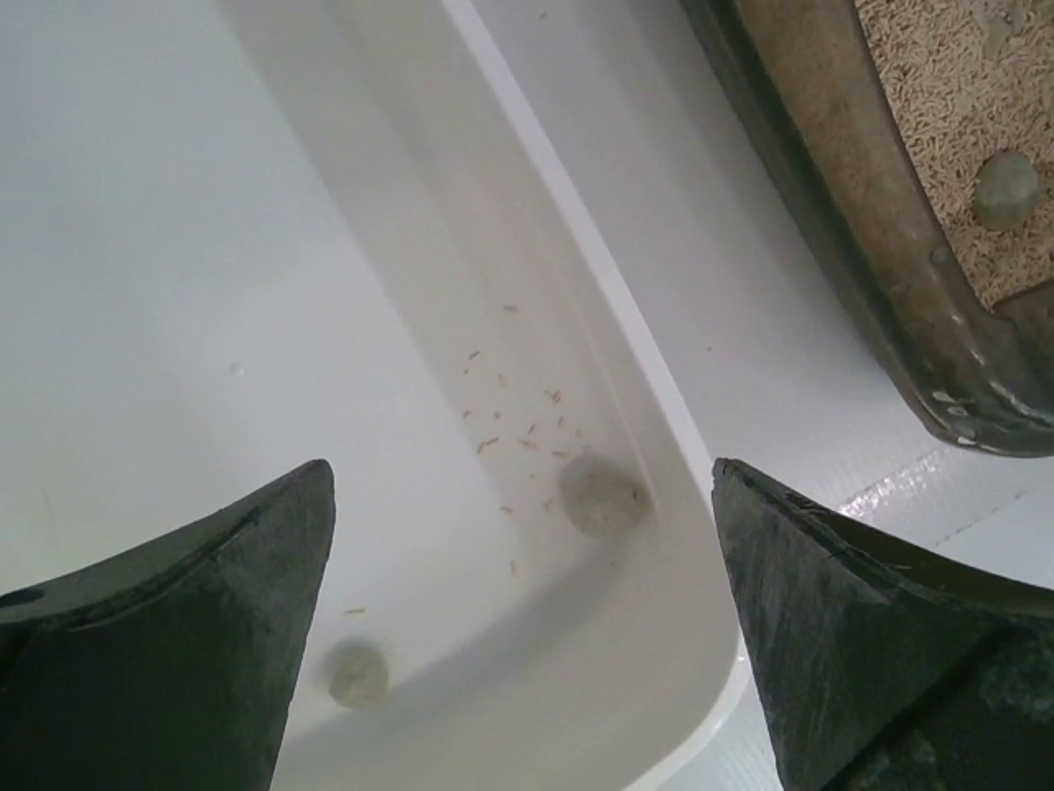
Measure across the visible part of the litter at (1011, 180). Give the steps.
Physical span ~ 3.6 cm
Opposite edges: (988, 227), (1024, 155)
Span in the image = sqrt((1024 - 988)**2 + (227 - 155)**2) = 80 px
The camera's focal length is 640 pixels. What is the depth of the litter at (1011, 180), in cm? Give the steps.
Depth = focal length * physical span / span in the image = 640 * 3.6 / 80 = 28.8 cm
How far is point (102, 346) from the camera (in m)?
0.305
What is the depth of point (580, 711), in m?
0.294
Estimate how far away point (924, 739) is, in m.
0.071
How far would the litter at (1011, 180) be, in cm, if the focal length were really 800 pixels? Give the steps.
Depth = focal length * physical span / span in the image = 800 * 3.6 / 80 = 36.0 cm
